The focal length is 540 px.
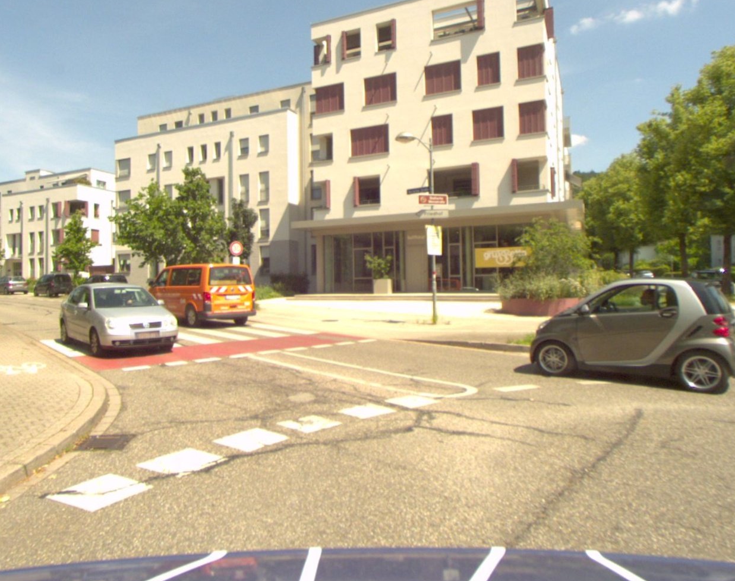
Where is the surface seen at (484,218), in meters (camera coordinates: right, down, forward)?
(5.84, -3.72, 28.57)

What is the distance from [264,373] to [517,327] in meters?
9.39

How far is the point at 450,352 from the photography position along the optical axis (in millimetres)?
12029

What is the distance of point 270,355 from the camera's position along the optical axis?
11.4m

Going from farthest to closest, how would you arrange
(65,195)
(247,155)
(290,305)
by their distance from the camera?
(65,195) → (247,155) → (290,305)

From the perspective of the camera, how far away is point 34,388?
7.99 meters

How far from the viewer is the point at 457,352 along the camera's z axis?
1209cm

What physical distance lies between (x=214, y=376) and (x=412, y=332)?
292 inches

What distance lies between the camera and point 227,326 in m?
17.1

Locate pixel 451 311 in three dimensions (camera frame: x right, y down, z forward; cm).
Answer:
(319, 81, 2209)

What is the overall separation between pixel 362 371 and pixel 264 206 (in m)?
33.4

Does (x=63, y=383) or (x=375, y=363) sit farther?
(x=375, y=363)

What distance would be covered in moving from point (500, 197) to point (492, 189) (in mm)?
604

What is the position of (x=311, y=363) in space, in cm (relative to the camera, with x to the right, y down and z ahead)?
(-114, 140, 1034)

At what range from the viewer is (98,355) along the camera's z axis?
33.0ft

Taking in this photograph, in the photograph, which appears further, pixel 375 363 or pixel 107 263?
pixel 107 263

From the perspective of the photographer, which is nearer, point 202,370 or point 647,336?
point 647,336

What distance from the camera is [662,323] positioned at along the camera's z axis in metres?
8.73

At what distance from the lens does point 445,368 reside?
397 inches

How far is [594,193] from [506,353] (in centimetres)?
6904

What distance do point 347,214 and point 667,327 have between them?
24.8 meters

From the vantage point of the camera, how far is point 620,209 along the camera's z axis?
60.2 metres

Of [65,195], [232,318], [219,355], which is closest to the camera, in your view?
[219,355]
